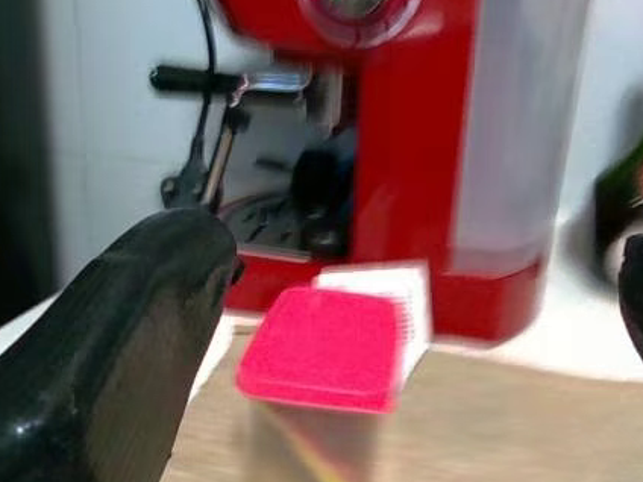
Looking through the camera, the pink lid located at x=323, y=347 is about 10.4 in away.
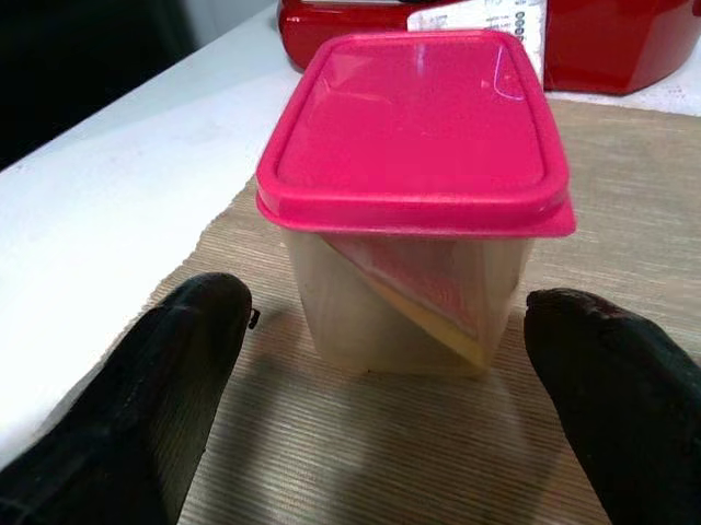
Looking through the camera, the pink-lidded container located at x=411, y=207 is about 3.1 in away.
